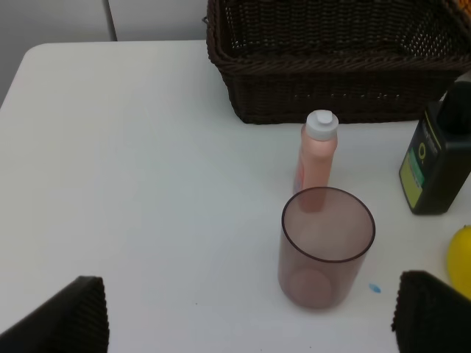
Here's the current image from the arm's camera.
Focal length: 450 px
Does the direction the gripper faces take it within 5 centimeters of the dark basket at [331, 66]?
no
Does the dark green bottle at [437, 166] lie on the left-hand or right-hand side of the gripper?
right
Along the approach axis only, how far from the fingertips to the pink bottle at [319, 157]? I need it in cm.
27.2 centimeters
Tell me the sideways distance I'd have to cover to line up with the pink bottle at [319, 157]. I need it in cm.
right: 6.9 centimeters
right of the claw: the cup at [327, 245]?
yes
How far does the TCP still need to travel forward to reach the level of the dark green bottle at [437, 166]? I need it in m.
0.271 meters
